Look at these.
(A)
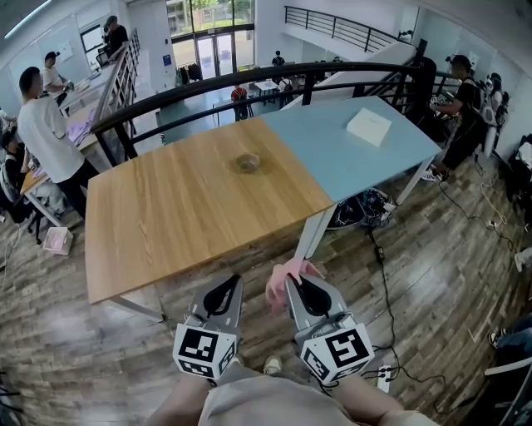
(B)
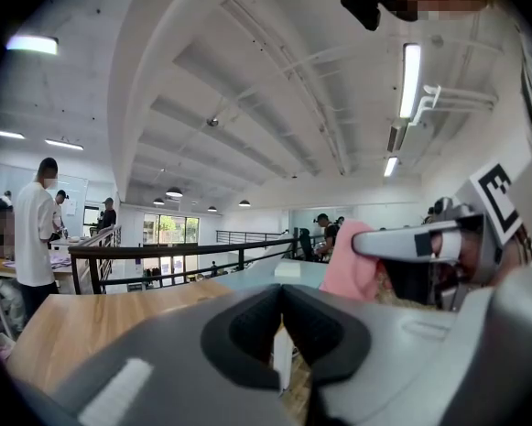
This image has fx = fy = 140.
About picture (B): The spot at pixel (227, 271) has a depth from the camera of 8.9 m.
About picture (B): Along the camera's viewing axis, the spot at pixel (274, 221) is 6.8 m out.
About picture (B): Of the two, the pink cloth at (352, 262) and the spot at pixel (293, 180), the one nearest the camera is the pink cloth at (352, 262).
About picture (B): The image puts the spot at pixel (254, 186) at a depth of 7.5 m.
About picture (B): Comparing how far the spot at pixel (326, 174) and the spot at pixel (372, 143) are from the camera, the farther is the spot at pixel (326, 174).
